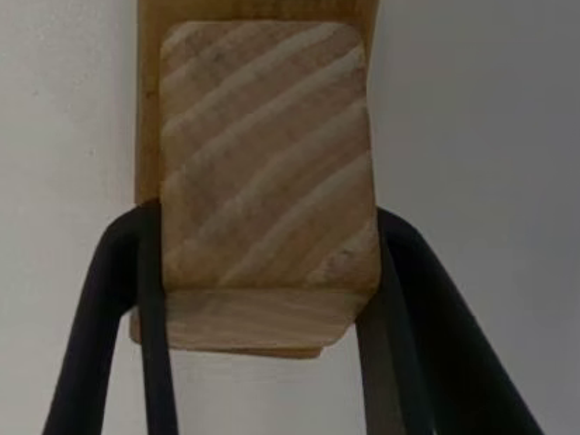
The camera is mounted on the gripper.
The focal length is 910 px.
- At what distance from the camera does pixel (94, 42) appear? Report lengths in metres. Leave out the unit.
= 0.161
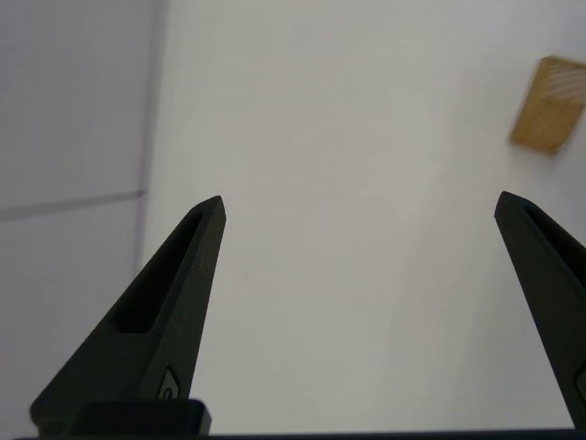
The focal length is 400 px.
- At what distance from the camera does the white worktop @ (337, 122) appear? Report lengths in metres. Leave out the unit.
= 0.364
